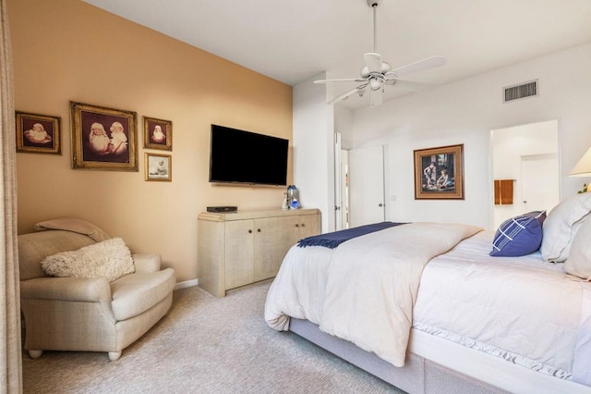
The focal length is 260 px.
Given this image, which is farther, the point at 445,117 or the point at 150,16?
the point at 445,117

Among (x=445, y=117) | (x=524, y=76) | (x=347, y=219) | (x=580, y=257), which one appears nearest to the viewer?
(x=580, y=257)

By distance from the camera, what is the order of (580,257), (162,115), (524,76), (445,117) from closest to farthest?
(580,257), (162,115), (524,76), (445,117)

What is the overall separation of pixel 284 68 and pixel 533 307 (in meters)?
3.74

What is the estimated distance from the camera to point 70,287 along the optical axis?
1732 millimetres

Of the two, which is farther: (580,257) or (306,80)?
(306,80)

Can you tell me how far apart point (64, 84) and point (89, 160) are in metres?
0.70

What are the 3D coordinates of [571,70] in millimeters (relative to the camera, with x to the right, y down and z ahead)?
(3370, -1541, 3221)

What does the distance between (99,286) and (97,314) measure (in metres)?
0.20

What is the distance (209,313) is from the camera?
8.25ft

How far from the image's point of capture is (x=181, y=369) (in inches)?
67.2

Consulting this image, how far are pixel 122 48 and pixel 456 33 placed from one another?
3625 millimetres

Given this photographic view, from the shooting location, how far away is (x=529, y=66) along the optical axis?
138 inches

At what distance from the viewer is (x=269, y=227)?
10.9 feet

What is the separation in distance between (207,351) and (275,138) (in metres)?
2.86

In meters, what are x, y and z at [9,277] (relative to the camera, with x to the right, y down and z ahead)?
(-1.25, 0.35, 1.15)

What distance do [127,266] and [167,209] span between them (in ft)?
2.92

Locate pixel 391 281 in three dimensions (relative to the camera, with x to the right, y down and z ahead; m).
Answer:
(0.50, 0.44, 1.38)

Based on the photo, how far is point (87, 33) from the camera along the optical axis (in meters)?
2.54

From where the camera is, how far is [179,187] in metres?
3.15

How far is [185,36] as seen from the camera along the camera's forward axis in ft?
10.0

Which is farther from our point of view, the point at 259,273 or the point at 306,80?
the point at 306,80

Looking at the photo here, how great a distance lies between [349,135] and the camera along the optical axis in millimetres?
5551
